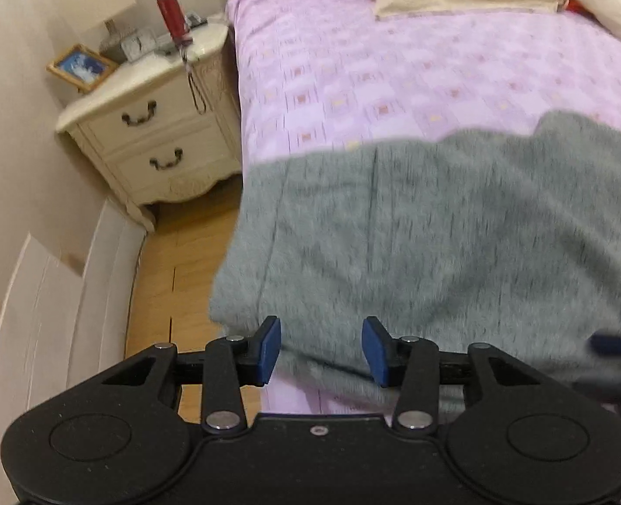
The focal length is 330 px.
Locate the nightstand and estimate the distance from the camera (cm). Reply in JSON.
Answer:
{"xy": [151, 137], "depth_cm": 80.4}

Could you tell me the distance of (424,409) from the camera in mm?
62

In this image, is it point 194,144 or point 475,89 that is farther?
point 194,144

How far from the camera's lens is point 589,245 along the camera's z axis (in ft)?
0.539

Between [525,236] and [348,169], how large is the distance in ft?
0.452

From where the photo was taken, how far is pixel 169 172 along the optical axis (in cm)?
92.0

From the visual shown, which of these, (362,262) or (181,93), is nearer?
(362,262)

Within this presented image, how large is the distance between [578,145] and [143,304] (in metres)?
1.076

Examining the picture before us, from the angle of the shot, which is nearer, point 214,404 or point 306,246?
point 214,404

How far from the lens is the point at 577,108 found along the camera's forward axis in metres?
0.256

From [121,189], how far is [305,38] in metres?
0.774

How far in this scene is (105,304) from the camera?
2.719ft

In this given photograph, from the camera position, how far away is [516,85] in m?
0.297

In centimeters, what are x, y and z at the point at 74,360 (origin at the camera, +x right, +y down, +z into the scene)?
(-61.1, 27.7, 64.8)

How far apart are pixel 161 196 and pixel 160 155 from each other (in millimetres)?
174

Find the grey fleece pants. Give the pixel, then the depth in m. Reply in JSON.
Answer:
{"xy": [426, 242], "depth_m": 0.197}

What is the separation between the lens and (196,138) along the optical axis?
83.5 centimetres

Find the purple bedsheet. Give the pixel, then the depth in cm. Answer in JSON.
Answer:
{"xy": [404, 72], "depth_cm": 34.8}

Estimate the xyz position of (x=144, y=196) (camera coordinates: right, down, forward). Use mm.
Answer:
(-554, -185, 980)

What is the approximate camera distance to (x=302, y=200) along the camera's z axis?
0.236m
